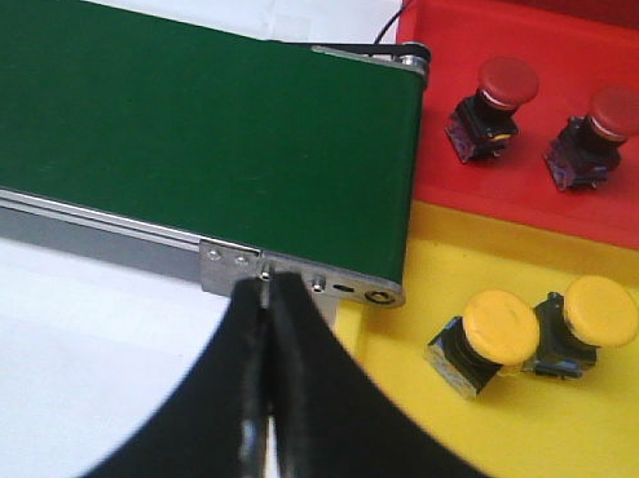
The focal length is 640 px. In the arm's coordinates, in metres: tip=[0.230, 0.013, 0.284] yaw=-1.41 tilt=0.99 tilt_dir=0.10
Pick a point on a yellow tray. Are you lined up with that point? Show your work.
Yellow tray: at (609, 423)
Where the gripper would land if lowered vertically: below the image
Gap right in the image ≈ 0.214 m
Gap up in the image ≈ 0.047 m
Image right, in the arm's axes = (cos(yaw), sin(yaw)) = (cos(-1.41), sin(-1.41)) = (0.160, -0.987)
Image up, in the arm's axes = (-sin(yaw), cos(yaw)) = (0.987, 0.160)
Move = gap right * image right + gap up * image up = 0.214 * (0.160, -0.987) + 0.047 * (0.987, 0.160) = (0.081, -0.204) m
New position = tip + move = (0.230, 0.013) + (0.081, -0.204) = (0.311, -0.191) m
Length of the move = sqrt(0.081^2 + (-0.204)^2) = 0.219 m
Lined up (within 0.02 m)? 0.219 >= 0.02, so no
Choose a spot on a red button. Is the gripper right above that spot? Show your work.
Red button: at (509, 83)
Where the gripper would land if lowered vertically: below the image
Gap right in the image ≈ 0.167 m
Gap up in the image ≈ 0.232 m
Image right, in the arm's axes = (cos(yaw), sin(yaw)) = (cos(-1.41), sin(-1.41)) = (0.160, -0.987)
Image up, in the arm's axes = (-sin(yaw), cos(yaw)) = (0.987, 0.160)
Move = gap right * image right + gap up * image up = 0.167 * (0.160, -0.987) + 0.232 * (0.987, 0.160) = (0.256, -0.128) m
New position = tip + move = (0.230, 0.013) + (0.256, -0.128) = (0.486, -0.115) m
Length of the move = sqrt(0.256^2 + (-0.128)^2) = 0.286 m
Lined up (within 0.02 m)? 0.286 >= 0.02, so no
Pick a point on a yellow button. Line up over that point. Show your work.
Yellow button: at (501, 326)
Where the gripper would land if lowered vertically: below the image
Gap right in the image ≈ 0.129 m
Gap up in the image ≈ 0.074 m
Image right, in the arm's axes = (cos(yaw), sin(yaw)) = (cos(-1.41), sin(-1.41)) = (0.160, -0.987)
Image up, in the arm's axes = (-sin(yaw), cos(yaw)) = (0.987, 0.160)
Move = gap right * image right + gap up * image up = 0.129 * (0.160, -0.987) + 0.074 * (0.987, 0.160) = (0.094, -0.115) m
New position = tip + move = (0.230, 0.013) + (0.094, -0.115) = (0.324, -0.102) m
Length of the move = sqrt(0.094^2 + (-0.115)^2) = 0.149 m
Already lined up (within 0.02 m)? 0.149 >= 0.02, so no
